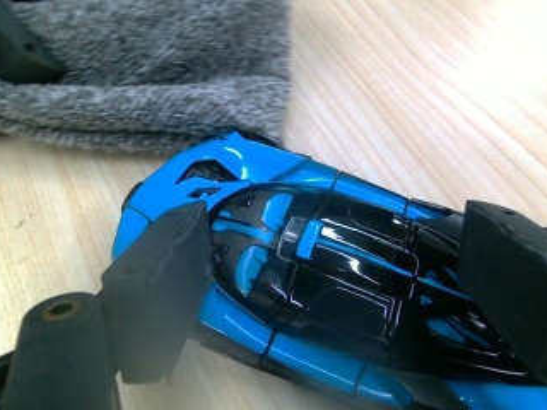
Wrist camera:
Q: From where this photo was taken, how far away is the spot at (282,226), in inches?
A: Approximately 4 in.
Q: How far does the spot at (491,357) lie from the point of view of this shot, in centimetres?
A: Approximately 8 cm.
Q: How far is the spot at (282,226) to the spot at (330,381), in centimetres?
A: Approximately 4 cm.
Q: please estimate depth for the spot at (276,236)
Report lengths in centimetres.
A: Approximately 9 cm.
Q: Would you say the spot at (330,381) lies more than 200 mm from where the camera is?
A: No.
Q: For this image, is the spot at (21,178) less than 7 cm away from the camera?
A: No.
